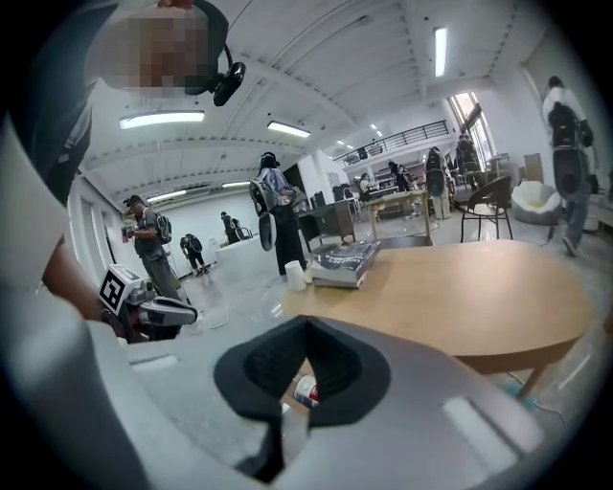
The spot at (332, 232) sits 7.8ft from the camera.
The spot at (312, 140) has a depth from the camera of 12.7ft.
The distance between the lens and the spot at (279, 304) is 4.3ft.
